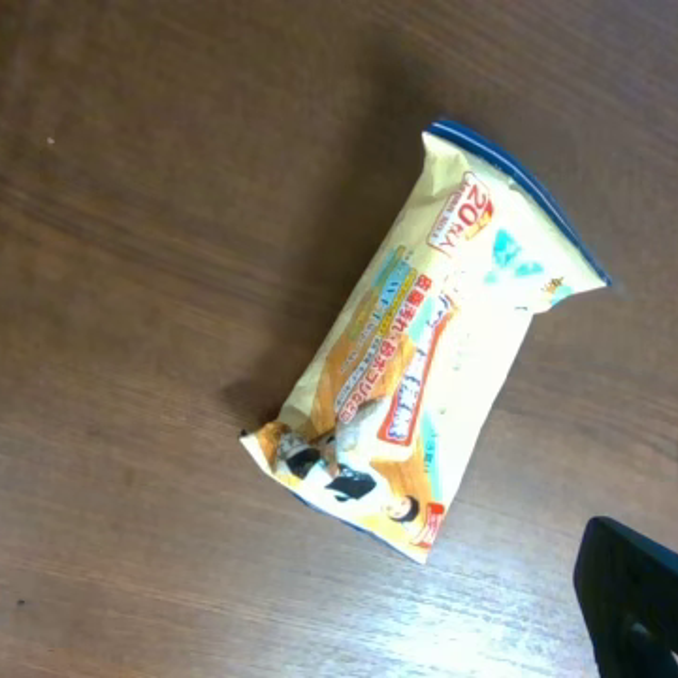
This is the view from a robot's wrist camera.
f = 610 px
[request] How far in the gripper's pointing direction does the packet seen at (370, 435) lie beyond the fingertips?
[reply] 17.4 cm
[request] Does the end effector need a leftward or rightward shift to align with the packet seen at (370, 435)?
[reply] right
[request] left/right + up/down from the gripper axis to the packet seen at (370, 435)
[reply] 4.2 cm to the right and 9.9 cm down
